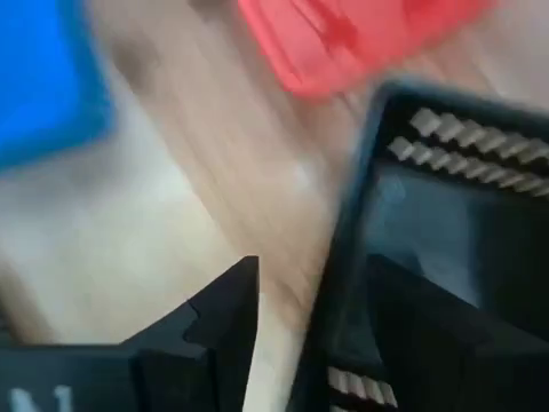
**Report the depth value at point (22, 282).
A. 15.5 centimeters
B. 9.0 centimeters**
A

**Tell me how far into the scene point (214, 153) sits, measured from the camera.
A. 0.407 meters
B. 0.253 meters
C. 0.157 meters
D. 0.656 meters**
C

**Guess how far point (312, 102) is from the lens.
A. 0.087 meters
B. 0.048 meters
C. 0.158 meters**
C

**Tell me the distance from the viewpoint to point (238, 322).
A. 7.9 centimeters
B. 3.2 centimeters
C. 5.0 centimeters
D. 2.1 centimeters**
A

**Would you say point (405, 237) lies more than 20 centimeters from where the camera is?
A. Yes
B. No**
B

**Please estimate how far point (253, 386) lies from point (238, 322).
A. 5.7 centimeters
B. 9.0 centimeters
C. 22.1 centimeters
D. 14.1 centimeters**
B

